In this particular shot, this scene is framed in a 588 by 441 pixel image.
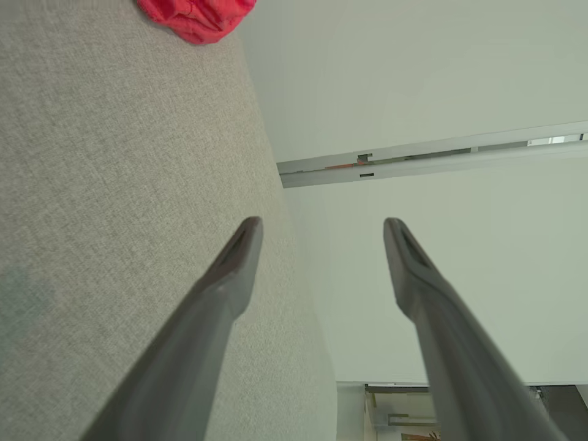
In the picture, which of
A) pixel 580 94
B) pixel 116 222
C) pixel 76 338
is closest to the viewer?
pixel 76 338

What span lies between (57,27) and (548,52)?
75.1cm

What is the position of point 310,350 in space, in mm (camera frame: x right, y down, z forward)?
(28, 211, 487)

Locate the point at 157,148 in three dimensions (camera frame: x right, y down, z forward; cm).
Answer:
(-9.1, -4.8, 20.3)

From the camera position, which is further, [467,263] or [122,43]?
[467,263]

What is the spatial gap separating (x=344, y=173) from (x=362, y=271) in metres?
0.32

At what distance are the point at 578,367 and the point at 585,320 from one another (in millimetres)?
244

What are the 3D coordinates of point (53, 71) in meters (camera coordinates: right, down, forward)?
(-0.116, -0.072, 0.144)

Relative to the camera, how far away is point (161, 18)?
20.0cm

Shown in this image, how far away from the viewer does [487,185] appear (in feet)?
2.24

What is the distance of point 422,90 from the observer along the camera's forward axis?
23.71 inches

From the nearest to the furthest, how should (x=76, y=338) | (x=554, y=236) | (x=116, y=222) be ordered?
(x=76, y=338) → (x=116, y=222) → (x=554, y=236)

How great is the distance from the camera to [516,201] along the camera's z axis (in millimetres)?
692

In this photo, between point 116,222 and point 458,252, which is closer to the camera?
point 116,222

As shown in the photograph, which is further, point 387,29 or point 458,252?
point 458,252

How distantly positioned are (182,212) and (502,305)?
3.301 ft

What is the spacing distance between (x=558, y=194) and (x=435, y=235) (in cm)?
30.1

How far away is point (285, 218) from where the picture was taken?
0.44 metres

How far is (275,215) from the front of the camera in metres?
0.40

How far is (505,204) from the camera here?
700mm

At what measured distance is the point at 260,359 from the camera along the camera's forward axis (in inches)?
12.35

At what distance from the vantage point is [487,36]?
0.53 meters

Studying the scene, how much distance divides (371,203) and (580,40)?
0.53 meters
